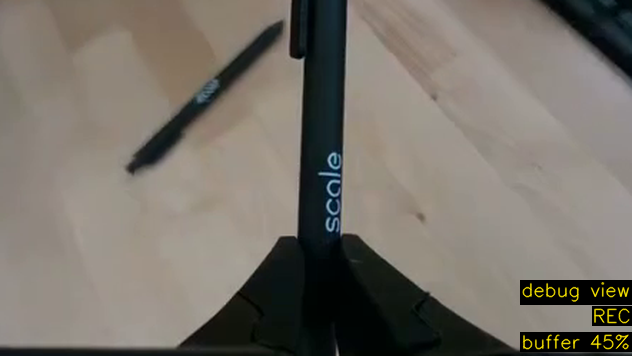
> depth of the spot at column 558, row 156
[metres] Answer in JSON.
{"estimate_m": 0.267}
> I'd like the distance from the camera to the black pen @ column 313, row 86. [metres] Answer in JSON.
{"estimate_m": 0.104}
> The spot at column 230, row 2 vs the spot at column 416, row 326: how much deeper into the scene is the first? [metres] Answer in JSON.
{"estimate_m": 0.268}
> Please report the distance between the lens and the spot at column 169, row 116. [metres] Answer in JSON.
{"estimate_m": 0.306}
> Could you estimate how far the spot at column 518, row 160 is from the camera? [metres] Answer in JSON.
{"estimate_m": 0.268}
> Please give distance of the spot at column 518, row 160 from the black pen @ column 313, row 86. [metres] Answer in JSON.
{"estimate_m": 0.200}
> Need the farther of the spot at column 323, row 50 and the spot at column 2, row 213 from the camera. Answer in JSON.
{"estimate": "spot at column 2, row 213"}
